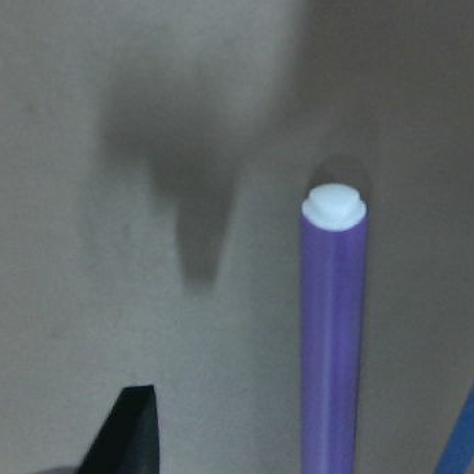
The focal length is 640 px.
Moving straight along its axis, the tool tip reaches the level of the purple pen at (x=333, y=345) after 0.9 cm.
